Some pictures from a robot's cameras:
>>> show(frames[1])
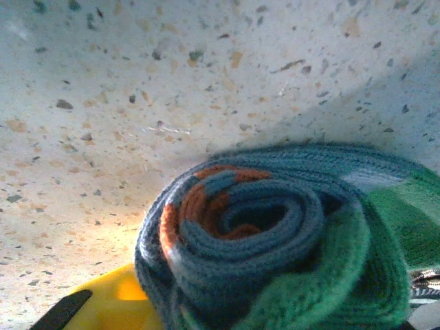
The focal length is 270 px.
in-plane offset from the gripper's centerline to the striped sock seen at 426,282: Right: 0.148 m and down: 0.091 m.
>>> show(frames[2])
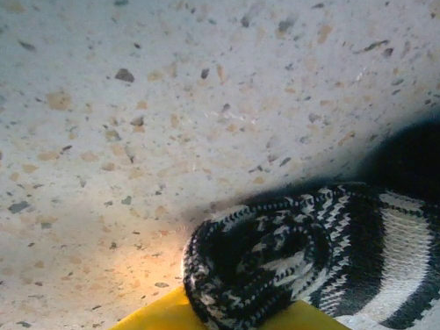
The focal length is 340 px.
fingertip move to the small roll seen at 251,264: Right: 0.005 m, up: 0.019 m and back: 0.005 m.
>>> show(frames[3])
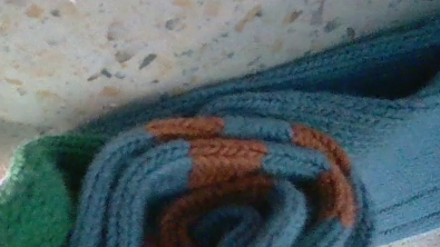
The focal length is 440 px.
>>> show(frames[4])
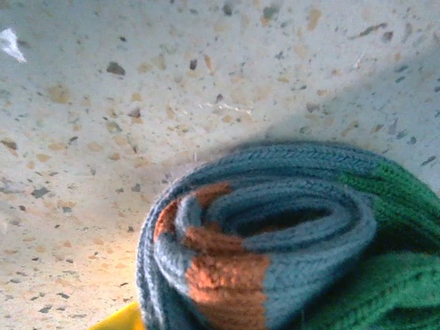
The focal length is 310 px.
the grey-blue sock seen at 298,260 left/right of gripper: Right.
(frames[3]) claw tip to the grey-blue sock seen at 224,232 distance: 0.031 m.
